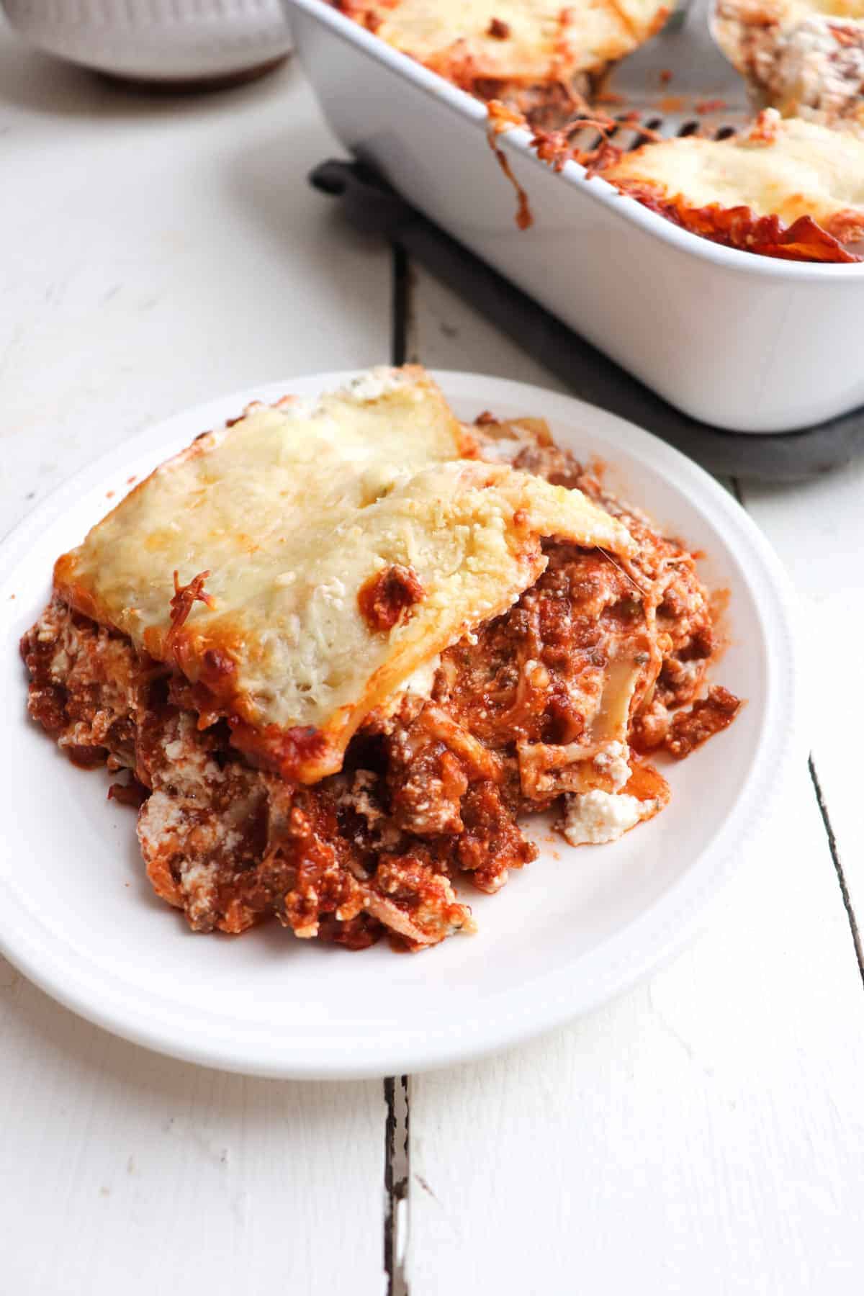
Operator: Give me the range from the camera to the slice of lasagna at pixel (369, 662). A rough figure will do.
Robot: 365 mm
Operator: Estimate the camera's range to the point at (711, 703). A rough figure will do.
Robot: 406 mm
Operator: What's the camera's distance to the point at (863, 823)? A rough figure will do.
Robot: 417 mm
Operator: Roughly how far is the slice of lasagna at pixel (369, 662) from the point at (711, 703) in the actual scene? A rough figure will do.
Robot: 88 mm
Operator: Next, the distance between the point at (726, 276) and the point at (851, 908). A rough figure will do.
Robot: 154 mm
